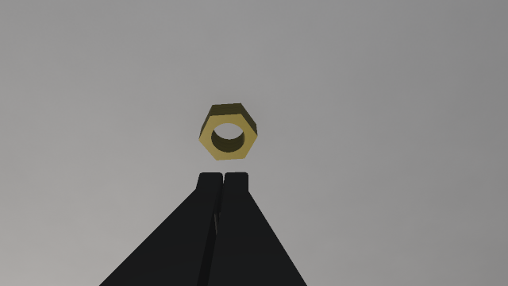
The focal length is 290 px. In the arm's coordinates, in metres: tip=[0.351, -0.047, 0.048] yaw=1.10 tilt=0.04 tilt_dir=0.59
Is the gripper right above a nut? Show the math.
Nut: pixel (224, 144)
Going straight down, the gripper lands at: (227, 152)
Gap right in the image: about -0.001 m
Gap up in the image: about 0.000 m
Image right, in the arm's axes = (cos(yaw), sin(yaw)) = (cos(1.10), sin(1.10)) = (0.454, 0.891)
Image up, in the arm's axes = (-sin(yaw), cos(yaw)) = (-0.891, 0.454)
Move = gap right * image right + gap up * image up = -0.001 * (0.454, 0.891) + 0.000 * (-0.891, 0.454) = (0.000, -0.001) m
New position = tip + move = (0.351, -0.047) + (0.000, -0.001) = (0.351, -0.048) m
Distance to move = sqrt(0.000^2 + (-0.001)^2) = 0.001 m
Lined up (within 0.02 m)? 0.001 < 0.02, so yes
